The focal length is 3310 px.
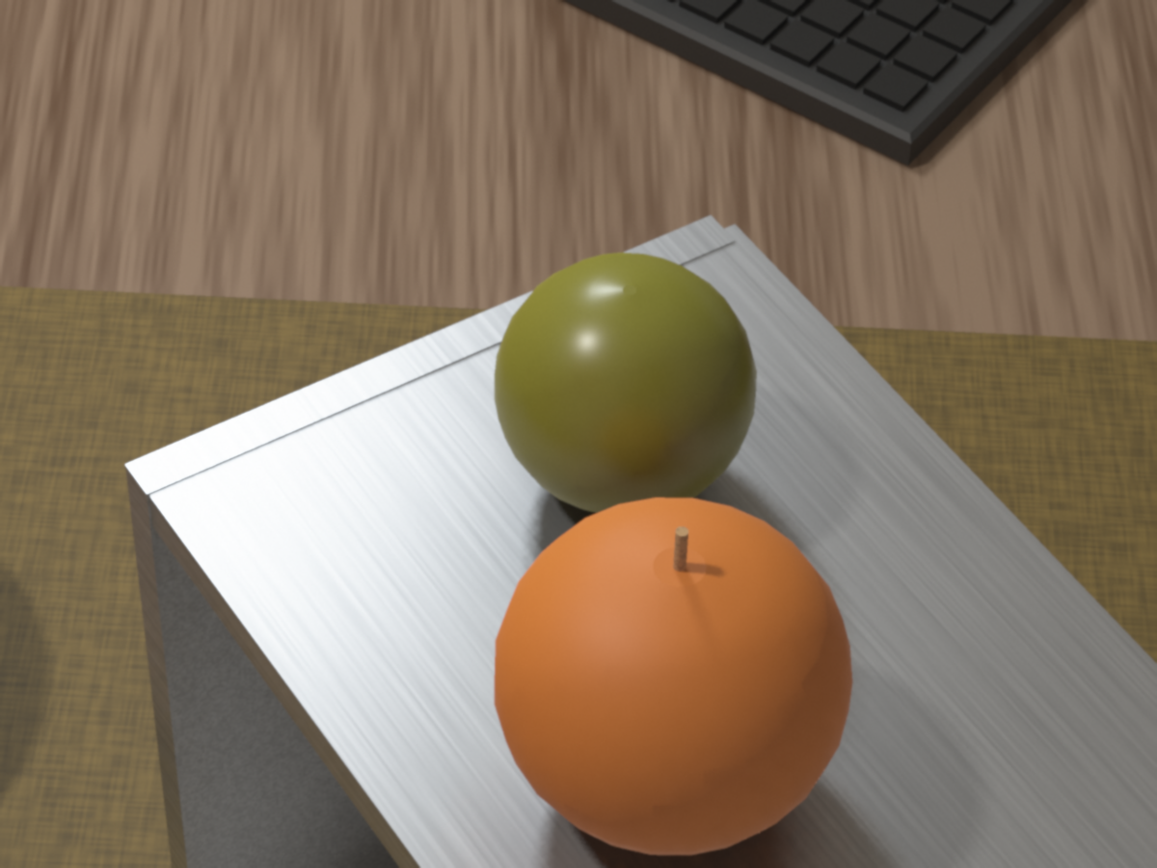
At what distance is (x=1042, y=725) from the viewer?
68.8 centimetres

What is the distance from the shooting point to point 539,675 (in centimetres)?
62.9

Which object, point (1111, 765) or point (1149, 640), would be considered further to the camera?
point (1149, 640)

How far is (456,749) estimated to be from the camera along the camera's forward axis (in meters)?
0.68

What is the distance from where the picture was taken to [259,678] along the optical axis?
2.602 ft

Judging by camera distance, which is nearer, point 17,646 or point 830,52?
point 17,646

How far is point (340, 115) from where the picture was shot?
1.13m

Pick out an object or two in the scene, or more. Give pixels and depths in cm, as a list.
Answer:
- ball (625, 382): 68.5 cm

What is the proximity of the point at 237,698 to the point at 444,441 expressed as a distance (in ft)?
0.32

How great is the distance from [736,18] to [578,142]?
0.07 m

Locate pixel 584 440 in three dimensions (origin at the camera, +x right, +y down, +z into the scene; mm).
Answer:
(1, 1, 689)

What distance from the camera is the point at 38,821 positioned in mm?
922

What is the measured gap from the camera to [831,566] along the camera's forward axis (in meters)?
0.72

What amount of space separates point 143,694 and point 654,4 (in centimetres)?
33.6

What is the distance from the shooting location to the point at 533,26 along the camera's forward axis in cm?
116.4

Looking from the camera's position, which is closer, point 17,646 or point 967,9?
point 17,646

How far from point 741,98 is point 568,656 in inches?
21.32

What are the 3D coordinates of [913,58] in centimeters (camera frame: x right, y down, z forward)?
(11.5, -12.8, 113.1)
